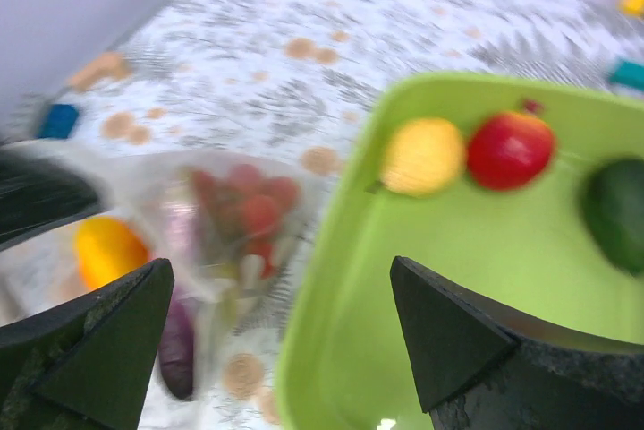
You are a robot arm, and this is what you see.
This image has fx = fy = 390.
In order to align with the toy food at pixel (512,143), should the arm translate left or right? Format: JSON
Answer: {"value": "right"}
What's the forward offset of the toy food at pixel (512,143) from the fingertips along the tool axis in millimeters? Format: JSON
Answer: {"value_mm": 180}
